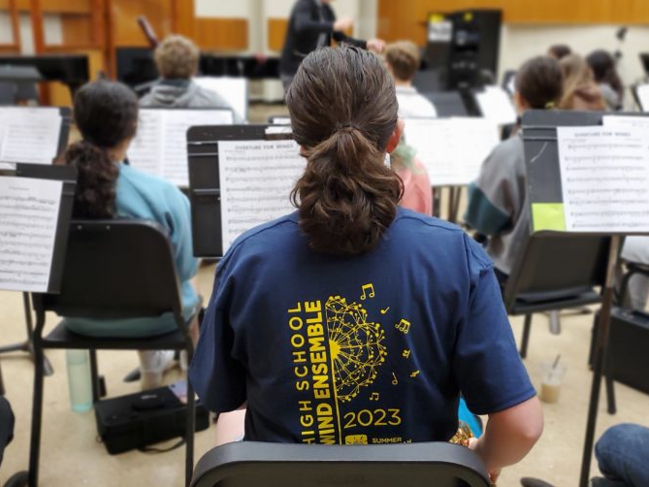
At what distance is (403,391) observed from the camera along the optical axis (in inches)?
43.8

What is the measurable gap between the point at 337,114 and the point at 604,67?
5.14 metres

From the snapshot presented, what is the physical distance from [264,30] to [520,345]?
1014 centimetres

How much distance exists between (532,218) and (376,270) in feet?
2.96

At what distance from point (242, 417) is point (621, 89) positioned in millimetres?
5665

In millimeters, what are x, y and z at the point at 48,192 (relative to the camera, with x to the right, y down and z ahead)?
(-806, -149, 1883)

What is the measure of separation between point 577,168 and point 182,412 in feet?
5.77

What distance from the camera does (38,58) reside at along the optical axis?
26.3ft

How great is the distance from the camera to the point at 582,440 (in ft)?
8.46

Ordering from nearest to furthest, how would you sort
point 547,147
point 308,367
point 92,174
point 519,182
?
point 308,367 < point 547,147 < point 92,174 < point 519,182

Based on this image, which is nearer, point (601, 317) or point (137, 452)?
point (601, 317)

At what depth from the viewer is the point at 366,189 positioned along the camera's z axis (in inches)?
40.8

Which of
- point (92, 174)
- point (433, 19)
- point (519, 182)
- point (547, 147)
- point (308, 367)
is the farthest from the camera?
point (433, 19)

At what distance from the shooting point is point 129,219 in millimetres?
2055

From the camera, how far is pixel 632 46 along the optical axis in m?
9.08

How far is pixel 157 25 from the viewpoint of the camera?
443 inches

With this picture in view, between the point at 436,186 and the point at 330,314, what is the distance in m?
2.51

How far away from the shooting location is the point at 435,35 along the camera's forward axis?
10.3 meters

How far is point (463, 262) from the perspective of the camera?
3.53 ft

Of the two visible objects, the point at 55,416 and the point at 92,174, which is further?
the point at 55,416

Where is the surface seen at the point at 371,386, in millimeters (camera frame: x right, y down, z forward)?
(81, 248, 1104)

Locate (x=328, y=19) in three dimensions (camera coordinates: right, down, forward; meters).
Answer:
(0.03, -1.90, 5.40)

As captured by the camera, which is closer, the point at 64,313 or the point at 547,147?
the point at 547,147
